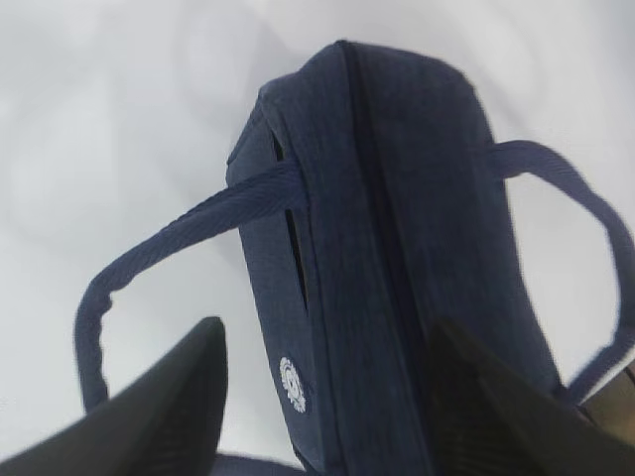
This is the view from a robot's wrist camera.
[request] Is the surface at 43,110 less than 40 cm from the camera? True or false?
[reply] True.
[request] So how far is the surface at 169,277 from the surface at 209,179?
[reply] Around 7.4 cm.
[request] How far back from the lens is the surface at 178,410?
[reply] Around 8.2 cm.
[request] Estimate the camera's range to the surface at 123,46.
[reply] Around 35.0 cm.
